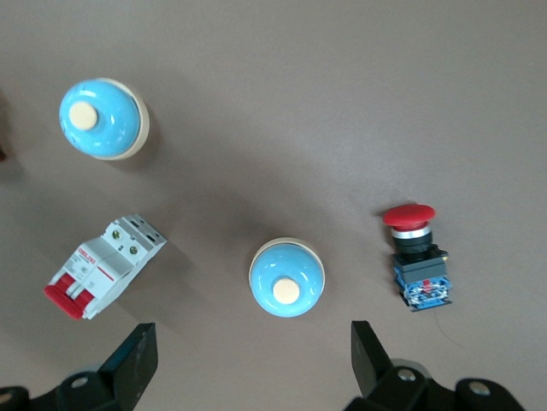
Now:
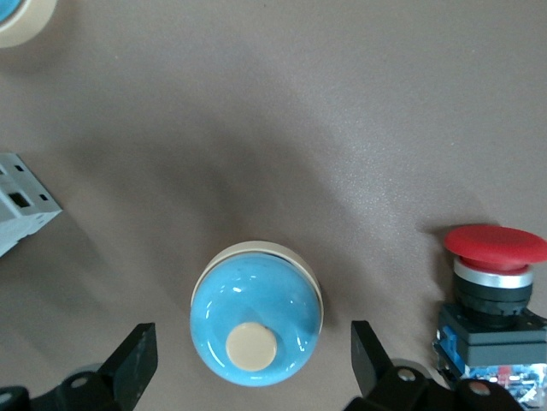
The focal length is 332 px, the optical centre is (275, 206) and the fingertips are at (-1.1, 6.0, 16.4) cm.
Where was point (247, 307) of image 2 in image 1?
[280, 272]
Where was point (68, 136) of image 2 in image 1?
[164, 199]
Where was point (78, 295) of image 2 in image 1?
[183, 288]
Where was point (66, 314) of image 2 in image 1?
[178, 301]
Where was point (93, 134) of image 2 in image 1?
[178, 195]
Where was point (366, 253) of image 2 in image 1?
[343, 233]
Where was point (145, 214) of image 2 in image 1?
[214, 234]
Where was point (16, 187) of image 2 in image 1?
[147, 232]
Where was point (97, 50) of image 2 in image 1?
[173, 150]
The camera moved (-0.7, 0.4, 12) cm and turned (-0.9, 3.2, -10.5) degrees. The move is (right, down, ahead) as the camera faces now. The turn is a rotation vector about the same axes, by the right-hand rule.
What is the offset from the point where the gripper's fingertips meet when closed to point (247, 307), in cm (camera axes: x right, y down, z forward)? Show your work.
Same point in image 1: (280, 272)
Lens distortion: small
Corrected for the turn = (280, 272) rotated by (0.9, -3.2, 10.5) degrees = (250, 265)
Parallax in y = 265 - 307 = -42 px
Pixels from centre = 265 - 206 = 59 px
Depth = (focal length * move down - pixels from centre * move ahead) / parallax = (332 * 0.4 - 59 * 12) / (-42) = (132.8 - 708) / (-42) = -575.2 / (-42) = 13.7 cm
Right of the camera = (x - centre x) * depth / focal length = (247 - 275) * 13.7 / 332 = -1.2 cm
Down from the camera = (y - centre y) * depth / focal length = (307 - 206) * 13.7 / 332 = 4.2 cm
From the fingertips = (right, down, depth) - fingertips = (-1.2, 4.2, 13.7) - (-1.1, 6.0, 16.4) = (-0.1, -1.8, -2.7) cm
Would closing now pinch that exact spot? no
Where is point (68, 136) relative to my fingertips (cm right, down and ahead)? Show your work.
Same point in image 1: (164, 199)
Lens distortion: small
Corrected for the turn = (164, 199) rotated by (0.9, -3.2, 10.5) degrees = (147, 171)
Parallax in x = 147 - 68 = 79 px
Pixels from centre = 147 - 275 = -128 px
Depth = (focal length * move right - pixels from centre * move ahead) / parallax = (332 * (-0.7) - (-128) * 12) / 79 = (-232.4 - (-1536)) / 79 = 1303.6 / 79 = 16.5 cm
Right of the camera ~ -10.4 cm
Down from the camera ~ -3.6 cm
From the fingertips = (right, down, depth) - fingertips = (-10.4, -3.6, 16.5) - (-1.1, 6.0, 16.4) = (-9.3, -9.6, 0.1) cm
Would closing now pinch that exact spot? no
